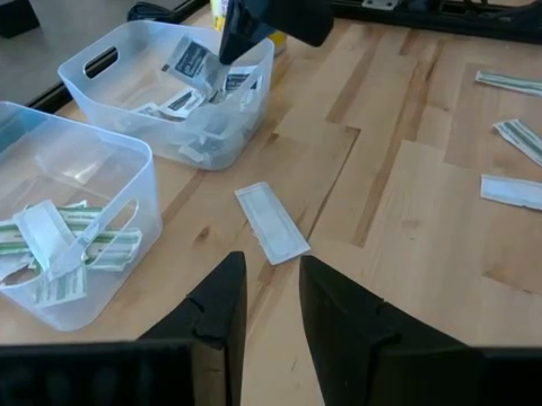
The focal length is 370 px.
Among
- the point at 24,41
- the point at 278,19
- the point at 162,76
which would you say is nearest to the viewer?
the point at 278,19

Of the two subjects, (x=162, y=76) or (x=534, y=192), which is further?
(x=162, y=76)

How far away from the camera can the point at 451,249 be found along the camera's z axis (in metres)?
0.304

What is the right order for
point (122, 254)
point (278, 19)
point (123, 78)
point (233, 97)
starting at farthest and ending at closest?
point (123, 78) → point (233, 97) → point (122, 254) → point (278, 19)

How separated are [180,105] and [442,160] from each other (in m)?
0.283

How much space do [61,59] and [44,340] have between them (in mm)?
2675

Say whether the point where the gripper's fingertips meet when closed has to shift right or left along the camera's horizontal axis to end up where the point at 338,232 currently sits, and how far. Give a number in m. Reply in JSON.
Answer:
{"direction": "right", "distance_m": 0.055}

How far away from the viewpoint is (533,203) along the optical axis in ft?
1.101

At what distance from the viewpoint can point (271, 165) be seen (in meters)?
0.374

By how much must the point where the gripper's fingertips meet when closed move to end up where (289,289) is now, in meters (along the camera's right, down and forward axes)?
(0.012, 0.046, 0.170)

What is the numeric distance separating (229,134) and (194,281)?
152 millimetres

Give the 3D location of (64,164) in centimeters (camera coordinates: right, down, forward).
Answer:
(-22.4, -4.2, 37.9)

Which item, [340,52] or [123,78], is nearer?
[123,78]

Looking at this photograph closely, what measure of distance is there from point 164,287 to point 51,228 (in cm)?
11.6

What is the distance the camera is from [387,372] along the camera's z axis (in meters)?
0.057

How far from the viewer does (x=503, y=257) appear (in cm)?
29.9

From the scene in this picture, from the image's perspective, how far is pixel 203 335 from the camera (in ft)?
0.199

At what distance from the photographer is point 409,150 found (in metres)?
0.386

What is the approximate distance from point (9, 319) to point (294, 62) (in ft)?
1.460

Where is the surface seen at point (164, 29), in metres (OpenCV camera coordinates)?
(-0.126, -0.204, 0.420)

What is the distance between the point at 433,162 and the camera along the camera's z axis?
37.4cm

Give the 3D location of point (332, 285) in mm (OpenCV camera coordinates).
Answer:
(14, 19, 85)

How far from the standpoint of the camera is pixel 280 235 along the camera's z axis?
1.023 ft

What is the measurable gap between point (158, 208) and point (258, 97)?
0.526 feet

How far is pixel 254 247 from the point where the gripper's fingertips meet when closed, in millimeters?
197

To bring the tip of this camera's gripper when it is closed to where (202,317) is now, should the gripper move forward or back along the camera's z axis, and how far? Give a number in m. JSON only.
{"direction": "back", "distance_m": 0.043}
